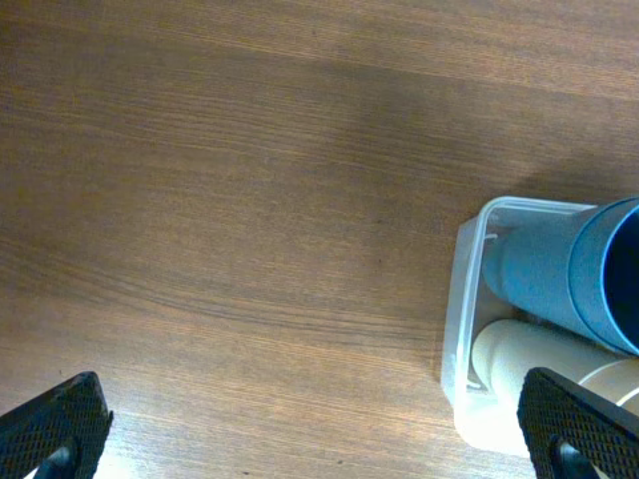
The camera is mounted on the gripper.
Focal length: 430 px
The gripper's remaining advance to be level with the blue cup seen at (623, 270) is 19 cm.
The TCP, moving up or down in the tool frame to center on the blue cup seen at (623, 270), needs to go 8 cm down.
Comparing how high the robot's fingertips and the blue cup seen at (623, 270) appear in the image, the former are lower.
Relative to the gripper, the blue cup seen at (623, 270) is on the right.
